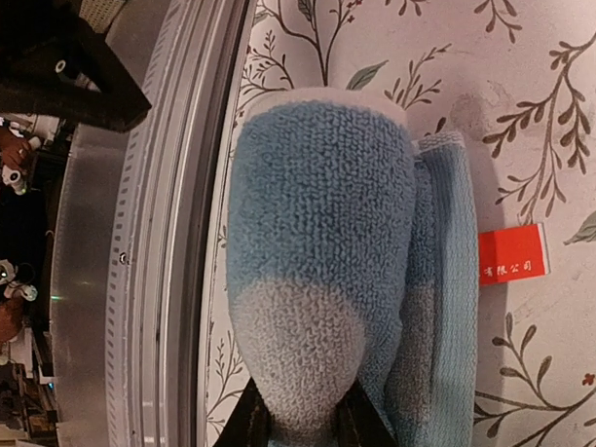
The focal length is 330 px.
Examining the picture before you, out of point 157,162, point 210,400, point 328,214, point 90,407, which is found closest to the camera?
point 328,214

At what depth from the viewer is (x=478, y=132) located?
96mm

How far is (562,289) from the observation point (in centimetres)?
7.3

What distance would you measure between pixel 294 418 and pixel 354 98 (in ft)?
0.255

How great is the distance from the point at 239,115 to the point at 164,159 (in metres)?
0.087

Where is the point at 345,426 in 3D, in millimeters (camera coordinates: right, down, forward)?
(11, 48, 69)

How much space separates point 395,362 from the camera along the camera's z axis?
88 mm

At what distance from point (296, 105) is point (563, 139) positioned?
8.2cm

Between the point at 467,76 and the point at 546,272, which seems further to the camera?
the point at 467,76

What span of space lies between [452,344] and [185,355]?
17.5cm

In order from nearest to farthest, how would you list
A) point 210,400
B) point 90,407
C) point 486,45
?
point 486,45 → point 210,400 → point 90,407

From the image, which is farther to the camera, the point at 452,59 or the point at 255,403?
the point at 452,59

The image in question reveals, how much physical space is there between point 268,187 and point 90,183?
41.9 cm

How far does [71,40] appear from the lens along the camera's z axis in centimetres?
10.4

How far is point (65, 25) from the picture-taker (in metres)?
0.105

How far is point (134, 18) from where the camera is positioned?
436 mm

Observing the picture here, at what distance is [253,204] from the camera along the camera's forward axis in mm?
76

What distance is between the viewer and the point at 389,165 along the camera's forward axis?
0.249 ft

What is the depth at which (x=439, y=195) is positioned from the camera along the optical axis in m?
0.091

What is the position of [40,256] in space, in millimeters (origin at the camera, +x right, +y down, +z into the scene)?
(-729, 97, 742)

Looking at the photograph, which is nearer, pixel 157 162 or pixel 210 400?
pixel 210 400

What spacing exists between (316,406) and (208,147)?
17.5cm

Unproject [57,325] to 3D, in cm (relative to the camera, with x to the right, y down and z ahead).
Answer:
(-42.8, 18.4, 46.6)
